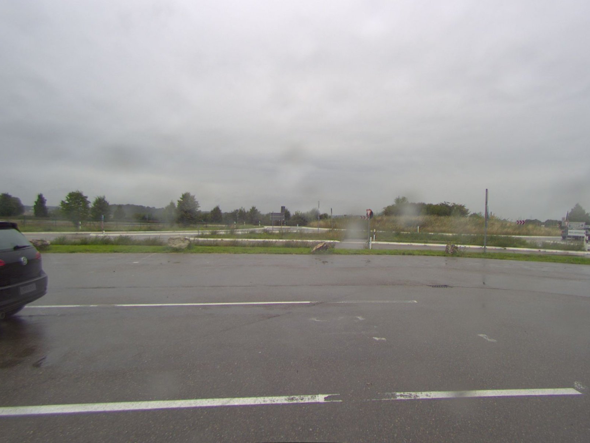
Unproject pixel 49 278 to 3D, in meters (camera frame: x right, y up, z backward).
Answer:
(-3.45, -0.77, -5.16)

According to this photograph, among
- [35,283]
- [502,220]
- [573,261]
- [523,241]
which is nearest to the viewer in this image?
[35,283]

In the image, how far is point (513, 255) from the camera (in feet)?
49.2

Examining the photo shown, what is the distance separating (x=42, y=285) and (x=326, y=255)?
11.7 metres

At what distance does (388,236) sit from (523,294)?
2787 centimetres

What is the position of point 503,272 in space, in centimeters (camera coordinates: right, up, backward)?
(593, -141, -1022)

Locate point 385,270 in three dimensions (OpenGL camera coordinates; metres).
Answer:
(2.58, -1.35, -10.28)

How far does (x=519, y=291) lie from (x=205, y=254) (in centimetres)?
974

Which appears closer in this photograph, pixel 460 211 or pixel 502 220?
pixel 502 220

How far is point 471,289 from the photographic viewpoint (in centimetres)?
796

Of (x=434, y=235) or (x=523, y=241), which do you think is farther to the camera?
(x=434, y=235)

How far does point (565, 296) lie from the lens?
23.8 feet

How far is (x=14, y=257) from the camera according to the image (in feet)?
14.8

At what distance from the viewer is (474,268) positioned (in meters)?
11.1

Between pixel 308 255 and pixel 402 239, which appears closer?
pixel 308 255

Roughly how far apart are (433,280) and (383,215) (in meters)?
52.3

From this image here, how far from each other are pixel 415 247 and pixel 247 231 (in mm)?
23181

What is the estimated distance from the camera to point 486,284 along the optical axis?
28.6 feet

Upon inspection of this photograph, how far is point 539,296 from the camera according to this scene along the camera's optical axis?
7230 millimetres

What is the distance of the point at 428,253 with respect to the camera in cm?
1483

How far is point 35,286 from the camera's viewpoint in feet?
15.5

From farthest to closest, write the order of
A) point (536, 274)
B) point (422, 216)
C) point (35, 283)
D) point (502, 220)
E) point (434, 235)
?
1. point (422, 216)
2. point (502, 220)
3. point (434, 235)
4. point (536, 274)
5. point (35, 283)

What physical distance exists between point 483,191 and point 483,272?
6.74 meters
